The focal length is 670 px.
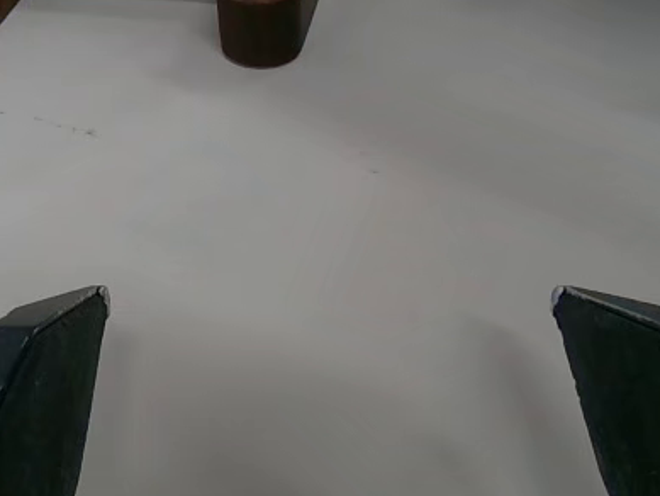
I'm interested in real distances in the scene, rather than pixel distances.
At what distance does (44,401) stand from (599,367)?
72 millimetres

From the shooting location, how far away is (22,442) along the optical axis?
0.218 ft

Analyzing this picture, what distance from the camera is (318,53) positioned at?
0.628 feet

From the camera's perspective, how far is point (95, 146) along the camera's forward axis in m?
0.165

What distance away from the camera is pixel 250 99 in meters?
0.179

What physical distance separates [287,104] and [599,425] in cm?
11.5

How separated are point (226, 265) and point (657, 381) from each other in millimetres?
83

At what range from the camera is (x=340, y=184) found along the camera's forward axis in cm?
15.6

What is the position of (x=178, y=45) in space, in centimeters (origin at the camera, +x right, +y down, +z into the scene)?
(-4.4, -5.9, 19.5)

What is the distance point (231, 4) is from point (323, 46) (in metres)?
0.030

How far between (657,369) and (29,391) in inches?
2.80

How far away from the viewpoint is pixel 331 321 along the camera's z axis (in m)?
0.127

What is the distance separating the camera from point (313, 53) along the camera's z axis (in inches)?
7.54

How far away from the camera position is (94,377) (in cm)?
9.2

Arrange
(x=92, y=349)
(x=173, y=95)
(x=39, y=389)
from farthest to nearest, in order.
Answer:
(x=173, y=95) > (x=92, y=349) > (x=39, y=389)

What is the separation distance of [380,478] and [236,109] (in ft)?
0.345

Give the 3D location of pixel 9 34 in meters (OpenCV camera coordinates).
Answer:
(-0.099, -0.066, 0.202)

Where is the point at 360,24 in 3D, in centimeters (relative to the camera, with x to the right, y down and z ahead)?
(0.9, -6.5, 20.0)

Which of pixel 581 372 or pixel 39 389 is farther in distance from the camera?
pixel 581 372

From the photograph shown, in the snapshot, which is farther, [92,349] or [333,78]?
[333,78]

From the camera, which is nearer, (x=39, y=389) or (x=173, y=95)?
(x=39, y=389)

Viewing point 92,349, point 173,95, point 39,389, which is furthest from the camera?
point 173,95

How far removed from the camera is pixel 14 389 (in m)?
0.066
